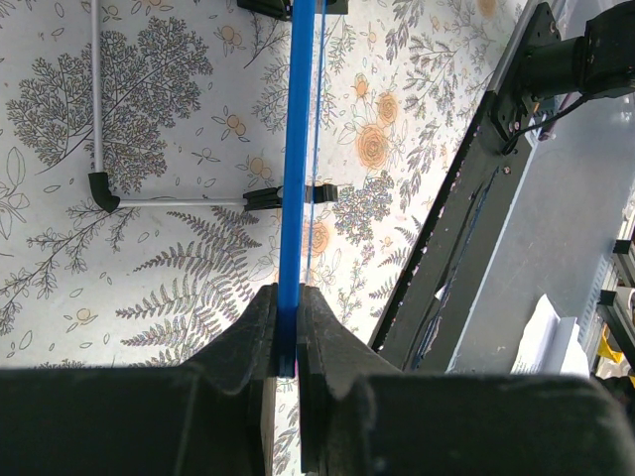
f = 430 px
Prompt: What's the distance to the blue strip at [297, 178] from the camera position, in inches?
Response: 4.6

